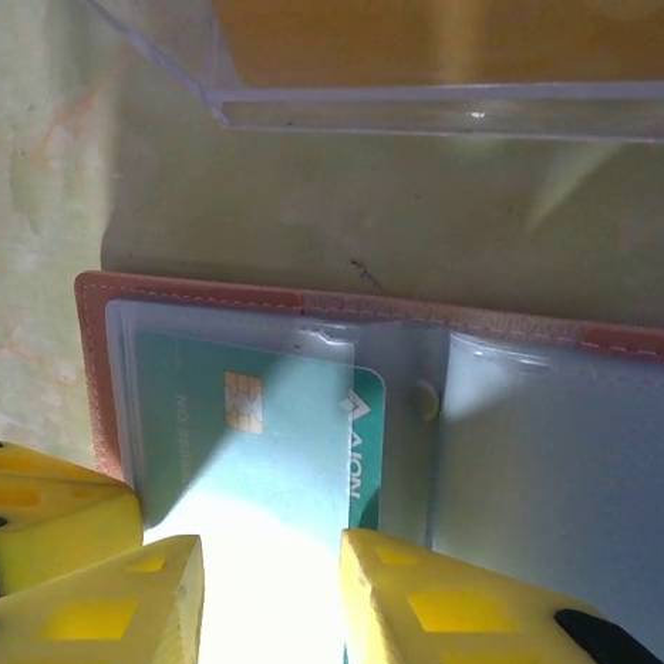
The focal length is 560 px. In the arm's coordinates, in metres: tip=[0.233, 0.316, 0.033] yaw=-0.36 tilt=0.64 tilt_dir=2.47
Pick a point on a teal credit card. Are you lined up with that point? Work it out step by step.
Teal credit card: pixel (259, 455)
Going straight down, the gripper lands at: (297, 535)
Error right in the image ≈ -0.007 m
Error up in the image ≈ 0.015 m
Image right, in the arm's axes = (cos(yaw), sin(yaw)) = (cos(-0.36), sin(-0.36)) = (0.936, -0.352)
Image up, in the arm's axes = (-sin(yaw), cos(yaw)) = (0.352, 0.936)
Move = error right * image right + error up * image up = -0.007 * (0.936, -0.352) + 0.015 * (0.352, 0.936) = (-0.001, 0.017) m
Target = tip + move = (0.233, 0.316) + (-0.001, 0.017) = (0.232, 0.333) m
Length of the move = sqrt((-0.001)^2 + 0.017^2) = 0.017 m
Lined up (within 0.02 m)? 0.017 < 0.02, so yes
